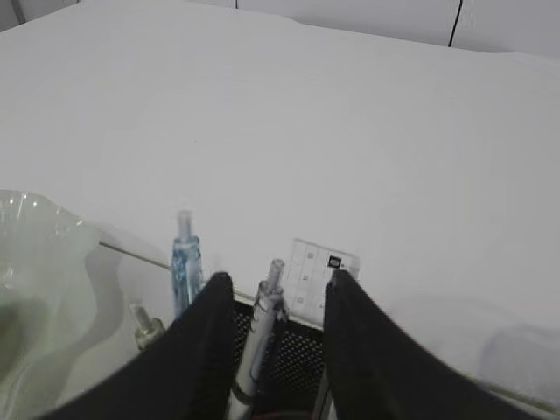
**What's the length of the vector from pixel (477,271) to pixel (450,83)? Measure in millimeters. A rough figure will do. Reply in plain English.**
Pixel (450,83) lies at a distance from pixel (477,271) of about 338 millimeters.

**quick check: pixel (547,104) or pixel (200,357) closer to cam? Reply in plain English.**
In the comparison between pixel (547,104) and pixel (200,357), the closer to the camera is pixel (200,357).

**How far is pixel (228,114) from me, looking through this camera? Measure in millimeters. A rough figure will do. Reply in plain English.**
The distance between the lens and pixel (228,114) is 530 millimeters.

**How far into the scene is pixel (450,83), counting from the camera? Measure in millimeters. A rough figure will do. Reply in plain English.**
Relative to the camera, pixel (450,83) sits at a depth of 595 millimeters.

**Where along the depth axis is pixel (408,193), counting from the camera? Measure in millimeters. A rough figure will do. Reply in plain English.**
As far as I can tell, pixel (408,193) is 417 millimeters from the camera.

